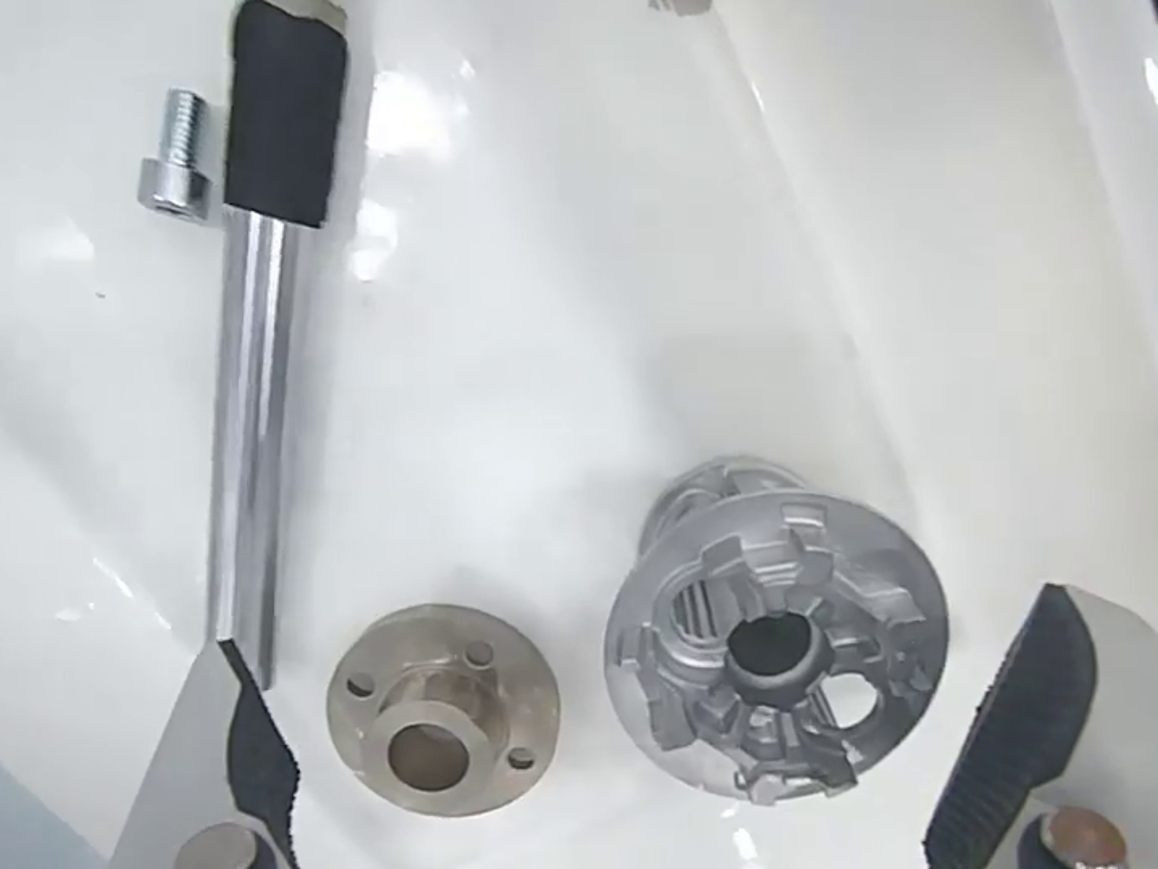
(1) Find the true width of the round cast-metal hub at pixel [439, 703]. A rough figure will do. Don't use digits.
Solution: Six centimetres
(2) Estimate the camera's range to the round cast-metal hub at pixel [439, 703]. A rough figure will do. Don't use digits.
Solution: Eighteen centimetres
